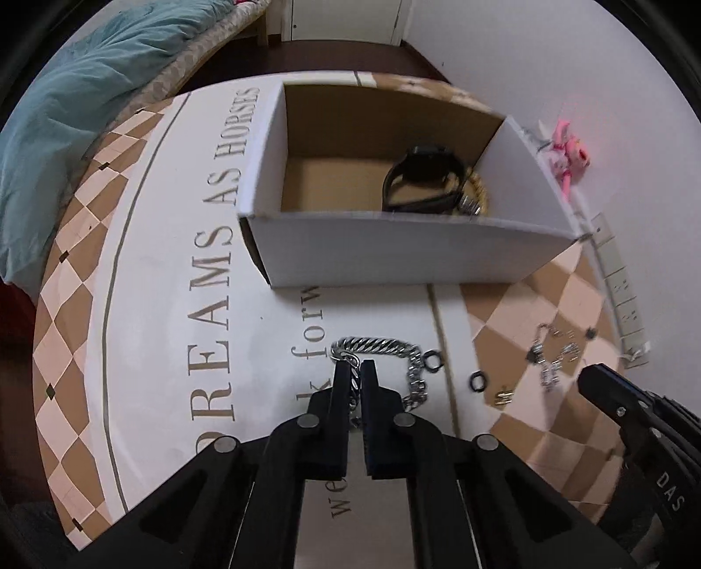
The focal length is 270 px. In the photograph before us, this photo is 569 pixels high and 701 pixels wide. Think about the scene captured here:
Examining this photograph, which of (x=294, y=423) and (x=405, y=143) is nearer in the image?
(x=294, y=423)

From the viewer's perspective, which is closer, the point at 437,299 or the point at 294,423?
the point at 294,423

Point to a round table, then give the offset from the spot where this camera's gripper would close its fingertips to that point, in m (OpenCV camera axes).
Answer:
(131, 272), offset (-0.155, -0.053, 0.012)

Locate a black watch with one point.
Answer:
(420, 175)

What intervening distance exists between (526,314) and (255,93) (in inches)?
13.87

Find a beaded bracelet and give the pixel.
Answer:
(475, 193)

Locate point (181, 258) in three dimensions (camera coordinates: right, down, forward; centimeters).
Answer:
(-11.3, -2.6, 15.1)

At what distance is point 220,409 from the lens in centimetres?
12.4

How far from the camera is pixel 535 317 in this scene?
0.170m

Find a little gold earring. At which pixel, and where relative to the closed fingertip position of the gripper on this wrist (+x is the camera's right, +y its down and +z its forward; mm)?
(503, 396), offset (98, 30, 15)

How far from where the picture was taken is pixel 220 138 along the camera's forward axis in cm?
19.6

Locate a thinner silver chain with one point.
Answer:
(550, 376)

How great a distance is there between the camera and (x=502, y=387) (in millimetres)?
148

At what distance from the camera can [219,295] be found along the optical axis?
0.146 m

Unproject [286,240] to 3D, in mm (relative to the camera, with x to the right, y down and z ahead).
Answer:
(-26, -23, 103)

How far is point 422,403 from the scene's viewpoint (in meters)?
0.140

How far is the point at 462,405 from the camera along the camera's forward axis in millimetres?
142

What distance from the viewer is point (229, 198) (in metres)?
0.172

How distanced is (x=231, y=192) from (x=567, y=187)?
32.55 inches

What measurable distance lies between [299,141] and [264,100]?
124mm

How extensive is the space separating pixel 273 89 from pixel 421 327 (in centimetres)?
30.5

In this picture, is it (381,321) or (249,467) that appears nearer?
(249,467)

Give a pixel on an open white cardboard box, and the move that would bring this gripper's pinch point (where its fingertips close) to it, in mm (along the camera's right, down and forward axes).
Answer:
(394, 258), offset (20, -53, -5)
